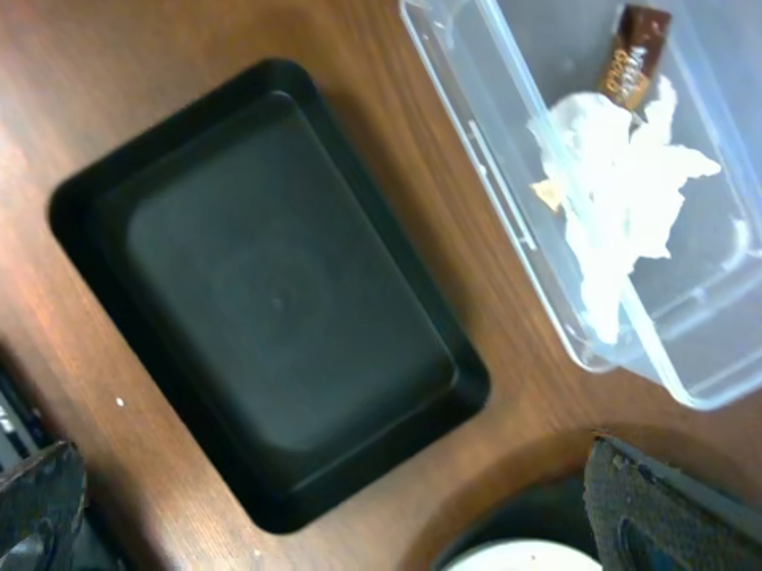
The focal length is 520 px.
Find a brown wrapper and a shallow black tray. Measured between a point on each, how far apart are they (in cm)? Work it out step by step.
Brown wrapper: at (643, 26), depth ≈ 35.8 cm
Shallow black tray: at (230, 237), depth ≈ 35.8 cm
Gap across the image ≈ 32.5 cm
Depth gap = 35.8 − 35.8 = 0.0 cm
Distance = √(gap across the image² + depth gap²) = √(32.5² + 0.0²) = 32.5 cm
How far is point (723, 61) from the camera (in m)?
0.377
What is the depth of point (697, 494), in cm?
7.0
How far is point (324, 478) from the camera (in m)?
0.376
